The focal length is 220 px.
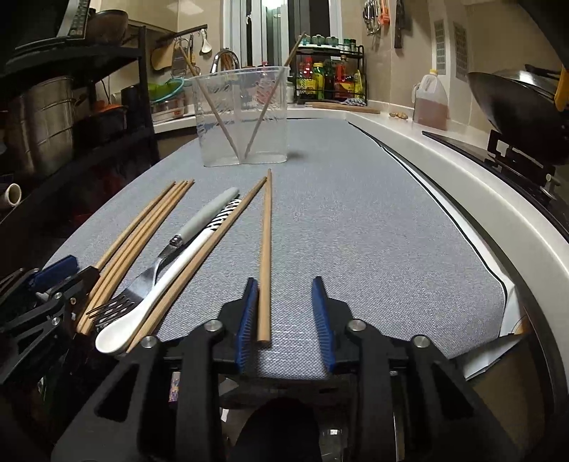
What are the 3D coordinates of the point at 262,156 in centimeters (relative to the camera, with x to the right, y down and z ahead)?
(-3.4, -12.0, 32.9)

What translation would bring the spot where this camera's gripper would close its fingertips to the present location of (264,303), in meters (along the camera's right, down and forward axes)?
(-0.012, 0.004, -0.009)

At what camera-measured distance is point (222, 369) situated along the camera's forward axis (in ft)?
0.203

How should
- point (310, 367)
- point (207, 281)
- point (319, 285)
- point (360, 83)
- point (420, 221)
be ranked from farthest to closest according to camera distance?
point (360, 83), point (420, 221), point (207, 281), point (319, 285), point (310, 367)

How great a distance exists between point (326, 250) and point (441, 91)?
877 mm

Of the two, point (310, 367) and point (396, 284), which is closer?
point (310, 367)

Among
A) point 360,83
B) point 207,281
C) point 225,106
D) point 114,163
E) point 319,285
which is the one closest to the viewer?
point 319,285

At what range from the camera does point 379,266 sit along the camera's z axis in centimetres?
14.4

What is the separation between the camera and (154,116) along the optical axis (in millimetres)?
1019

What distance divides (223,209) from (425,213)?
0.699 feet

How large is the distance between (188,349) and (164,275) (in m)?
0.088

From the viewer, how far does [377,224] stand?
0.613 ft

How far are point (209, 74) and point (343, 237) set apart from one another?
29.7 cm

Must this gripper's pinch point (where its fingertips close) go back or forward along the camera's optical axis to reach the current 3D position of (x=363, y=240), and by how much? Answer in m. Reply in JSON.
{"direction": "forward", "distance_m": 0.040}

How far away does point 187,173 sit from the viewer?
31.3cm

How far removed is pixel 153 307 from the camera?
0.117 metres

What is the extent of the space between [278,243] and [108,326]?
0.138m

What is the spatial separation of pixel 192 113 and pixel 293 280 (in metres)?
1.462

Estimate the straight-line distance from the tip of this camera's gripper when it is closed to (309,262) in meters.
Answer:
0.032

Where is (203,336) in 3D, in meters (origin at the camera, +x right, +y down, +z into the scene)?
(-0.030, 0.038, 0.069)

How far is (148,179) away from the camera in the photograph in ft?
1.017

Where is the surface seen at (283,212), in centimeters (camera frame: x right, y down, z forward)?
(-0.1, -1.9, 20.6)

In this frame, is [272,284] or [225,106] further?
[225,106]

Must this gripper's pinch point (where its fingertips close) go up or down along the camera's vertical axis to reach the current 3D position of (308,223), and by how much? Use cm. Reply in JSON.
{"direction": "up", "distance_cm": 4.5}

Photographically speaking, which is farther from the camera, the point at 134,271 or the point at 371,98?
the point at 371,98

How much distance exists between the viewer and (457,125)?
62.4 cm

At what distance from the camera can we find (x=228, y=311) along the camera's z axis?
0.090m
